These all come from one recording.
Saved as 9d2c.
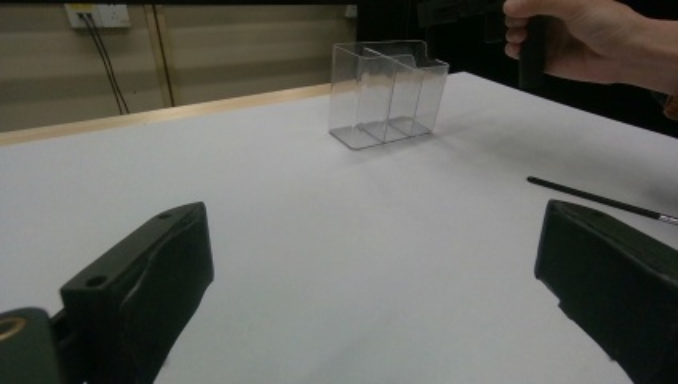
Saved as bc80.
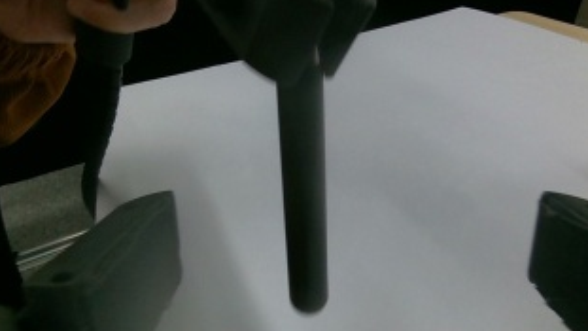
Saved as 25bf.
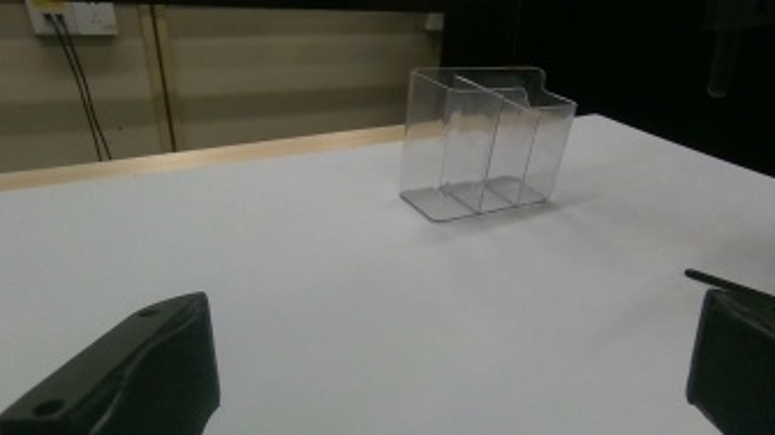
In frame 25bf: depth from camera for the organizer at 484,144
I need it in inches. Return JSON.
{"estimate_in": 14.5}
